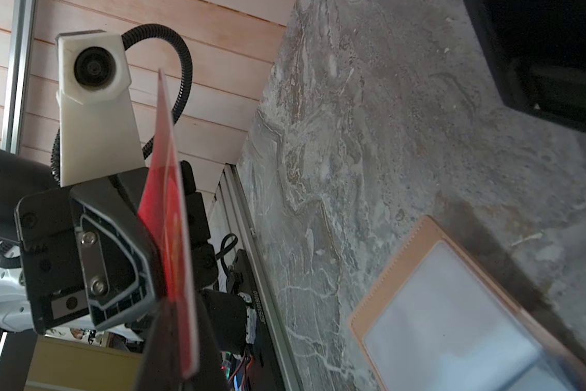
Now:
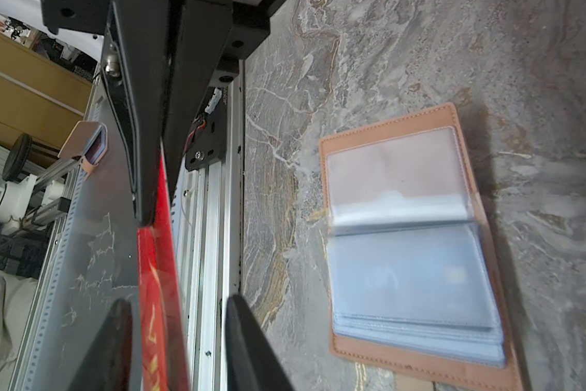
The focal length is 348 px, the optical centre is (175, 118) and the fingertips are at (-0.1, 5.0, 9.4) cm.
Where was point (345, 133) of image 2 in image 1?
[364, 301]
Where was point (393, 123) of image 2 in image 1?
[395, 265]
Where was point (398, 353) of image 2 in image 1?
out of view
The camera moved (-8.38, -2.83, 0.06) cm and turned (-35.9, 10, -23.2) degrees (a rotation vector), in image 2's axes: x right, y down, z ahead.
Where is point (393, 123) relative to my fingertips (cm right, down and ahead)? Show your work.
Match in image 1: (395, 265)
Lens distortion: small
Corrected for the turn = (395, 265) rotated by (35.9, -10, 23.2) degrees = (279, 91)
Disparity in x = 279 - 393 = -114 px
Pixels from centre = 279 - 175 = 104 px
Depth = (focal length * move right - pixels from centre * move ahead) / disparity = (348 * (-8.38) - 104 * 0.06) / (-114) = (-2916.24 - 6.24) / (-114) = -2922.48 / (-114) = 25.6 cm
Right of the camera = (x - centre x) * depth / focal length = (393 - 175) * 25.6 / 348 = 16.0 cm
Down from the camera = (y - centre y) * depth / focal length = (123 - 118) * 25.6 / 348 = 0.4 cm
Offset = (right, down, depth) - fingertips = (16.0, 0.4, 25.6) - (-0.1, 5.0, 9.4) = (16.1, -4.6, 16.2) cm
If I closed now, would that point be between the fingertips? no
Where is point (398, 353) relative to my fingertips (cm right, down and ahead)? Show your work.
Match in image 1: out of view, so can't triangulate
Depth by eye: about 21.8 cm
Right of the camera: about 14.1 cm
Down from the camera: about 13.9 cm
Offset = (right, down, depth) - fingertips = (14.1, 13.9, 21.8) - (-0.1, 5.0, 9.4) = (14.2, 8.9, 12.4) cm
If I closed now, would that point be between the fingertips? no
